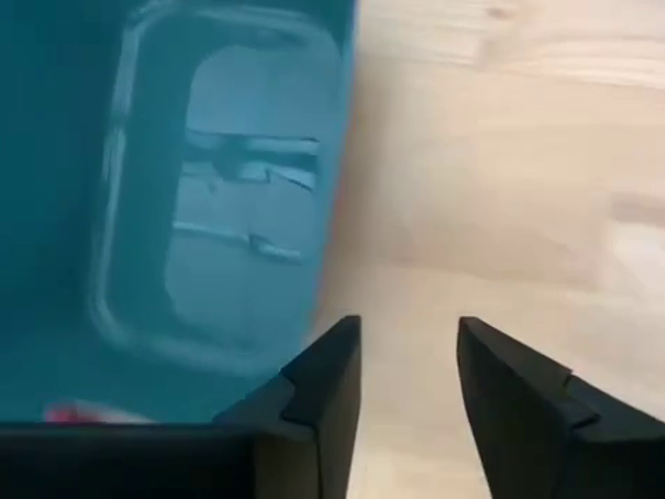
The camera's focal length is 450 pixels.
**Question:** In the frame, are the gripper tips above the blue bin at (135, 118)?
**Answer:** No.

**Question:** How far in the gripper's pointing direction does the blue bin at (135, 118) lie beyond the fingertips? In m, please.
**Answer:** 0.137 m.

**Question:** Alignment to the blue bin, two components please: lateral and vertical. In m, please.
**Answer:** Left by 0.129 m, up by 0.041 m.

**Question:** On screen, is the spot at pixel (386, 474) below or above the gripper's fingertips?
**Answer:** Below.

